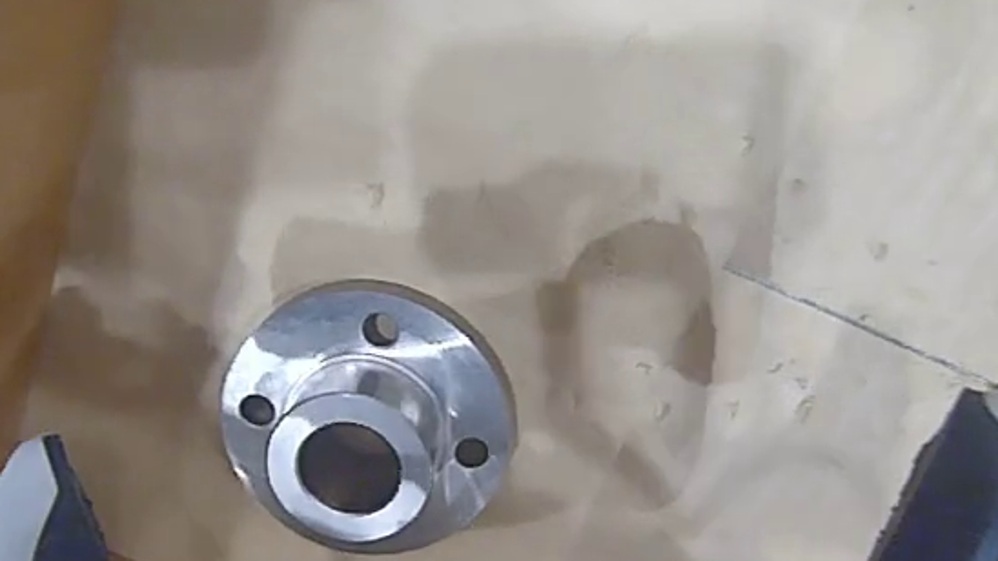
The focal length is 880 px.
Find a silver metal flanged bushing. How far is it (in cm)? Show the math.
Position in the image: (365, 410)
Edges: (268, 316), (471, 519)
Apparent span = sqrt((471 - 268)^2 + (519 - 316)^2) = 287 px
Actual span: about 5.6 cm
Depth = focal length * actual span / apparent span = 880 * 5.6 / 287 = 17.2 cm
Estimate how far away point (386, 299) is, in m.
0.162
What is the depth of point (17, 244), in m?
0.147
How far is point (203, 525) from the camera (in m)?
0.188
